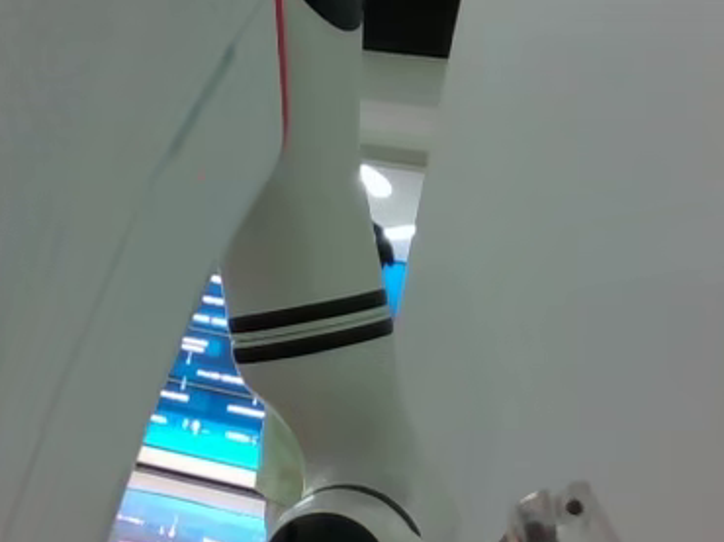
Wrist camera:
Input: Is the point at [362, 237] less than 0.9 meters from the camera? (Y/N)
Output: Y.
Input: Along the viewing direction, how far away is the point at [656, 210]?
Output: Around 0.82 meters.
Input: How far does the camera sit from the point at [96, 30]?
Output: Around 0.26 meters.
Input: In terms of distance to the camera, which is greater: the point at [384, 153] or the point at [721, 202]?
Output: The point at [384, 153].
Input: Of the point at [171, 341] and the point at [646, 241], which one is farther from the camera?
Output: The point at [646, 241].
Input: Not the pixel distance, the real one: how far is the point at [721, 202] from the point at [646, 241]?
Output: Around 0.05 meters.
